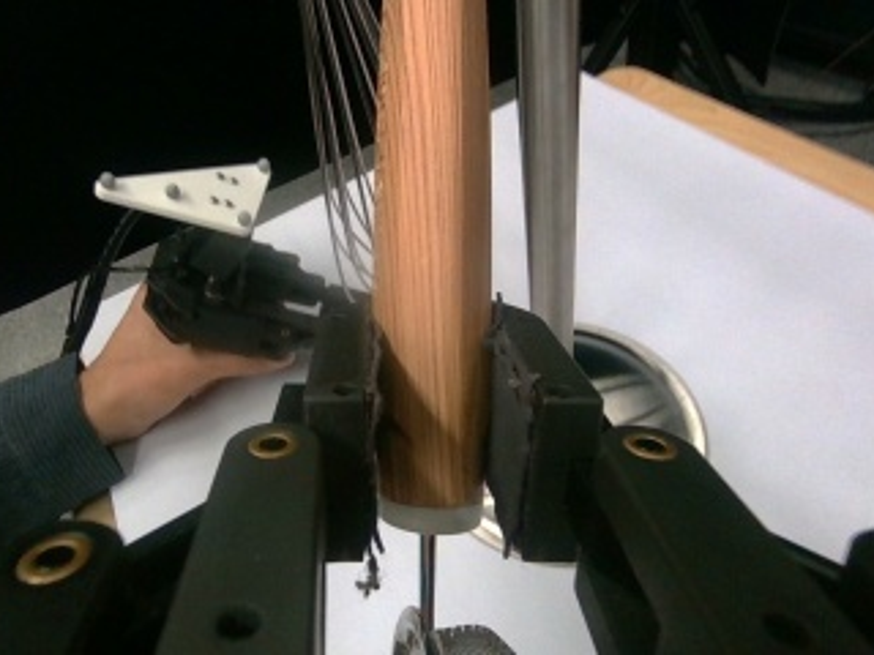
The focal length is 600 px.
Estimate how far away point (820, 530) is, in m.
0.265
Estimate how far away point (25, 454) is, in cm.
33.4
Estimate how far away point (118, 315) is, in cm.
47.2
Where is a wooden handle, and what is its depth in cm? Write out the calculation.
Location: (430, 230)
Edge pixels: (375, 267), (490, 267)
Size in the image = 490 − 375 = 115 px
Actual size ≈ 1.8 cm
Distance = focal length × actual size ÷ size in the image = 600 × 1.8 ÷ 115 = 9.4 cm
